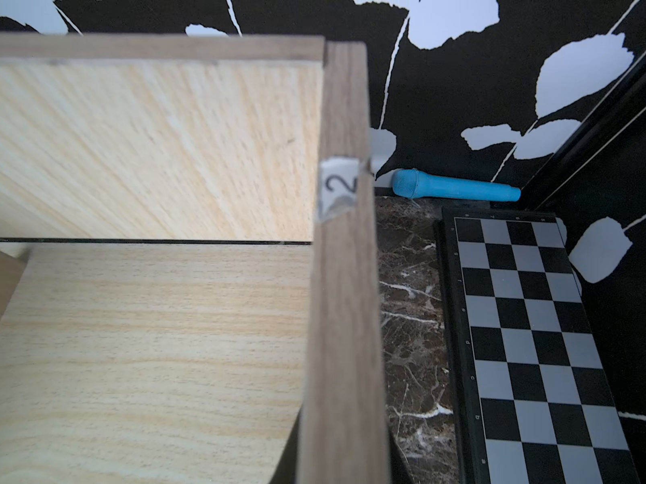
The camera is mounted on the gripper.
The surface at <608, 45> sits 284 millimetres from the camera.
The distance between the lens and the surface at <455, 427> is 330 millimetres.
The surface at <78, 120> has a depth from the camera of 92 millimetres.
